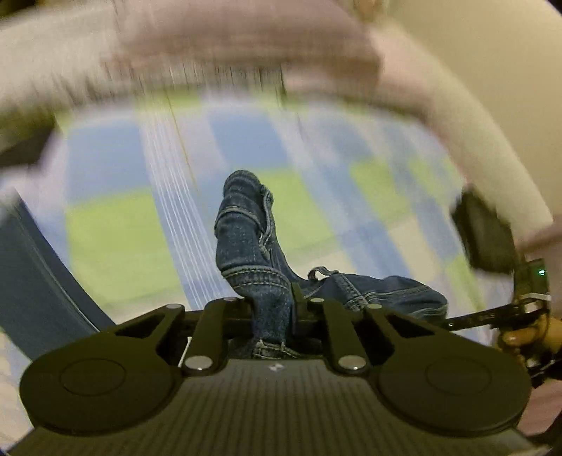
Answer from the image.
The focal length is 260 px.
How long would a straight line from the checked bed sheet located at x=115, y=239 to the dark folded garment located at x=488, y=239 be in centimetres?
about 100.5 cm
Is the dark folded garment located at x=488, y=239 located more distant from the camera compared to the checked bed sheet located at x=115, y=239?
yes
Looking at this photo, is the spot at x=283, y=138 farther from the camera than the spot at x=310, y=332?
yes
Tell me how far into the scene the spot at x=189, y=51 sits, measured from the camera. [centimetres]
about 42.2 cm
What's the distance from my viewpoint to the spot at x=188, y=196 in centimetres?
about 40.8 cm
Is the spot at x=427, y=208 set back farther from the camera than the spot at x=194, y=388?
yes
